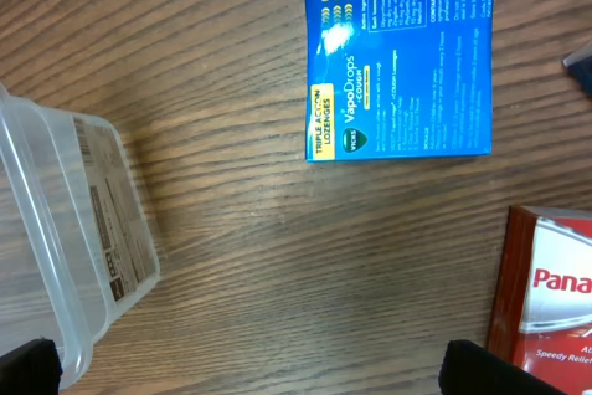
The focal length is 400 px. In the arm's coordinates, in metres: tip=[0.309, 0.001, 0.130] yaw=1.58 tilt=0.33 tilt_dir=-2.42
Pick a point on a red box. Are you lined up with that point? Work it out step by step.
Red box: at (566, 331)
Spot straight below the gripper: (300, 235)
Error right in the picture ≈ 0.122 m
Error up in the picture ≈ -0.028 m
Picture right, in the arm's axes = (cos(yaw), sin(yaw)) = (cos(1.58), sin(1.58)) = (-0.009, 1.000)
Picture up, in the arm's axes = (-sin(yaw), cos(yaw)) = (-1.000, -0.009)
Move = error right × picture right + error up × picture up = 0.122 × (-0.009, 1.000) + (-0.028) × (-1.000, -0.009) = (0.027, 0.122) m
Target = tip + move = (0.309, 0.001) + (0.027, 0.122) = (0.336, 0.123) m
Length of the move = √(0.027² + 0.122²) = 0.125 m
Lined up (within 0.02 m)? 0.125 ≥ 0.02, so no
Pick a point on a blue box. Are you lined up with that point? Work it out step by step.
Blue box: at (401, 101)
Spot straight below the gripper: (300, 235)
Error right in the picture ≈ 0.046 m
Error up in the picture ≈ 0.071 m
Picture right, in the arm's axes = (cos(yaw), sin(yaw)) = (cos(1.58), sin(1.58)) = (-0.009, 1.000)
Picture up, in the arm's axes = (-sin(yaw), cos(yaw)) = (-1.000, -0.009)
Move = error right × picture right + error up × picture up = 0.046 × (-0.009, 1.000) + 0.071 × (-1.000, -0.009) = (-0.071, 0.045) m
Target = tip + move = (0.309, 0.001) + (-0.071, 0.045) = (0.238, 0.046) m
Length of the move = √((-0.071)² + 0.045²) = 0.084 m
Lined up (within 0.02 m)? 0.084 ≥ 0.02, so no
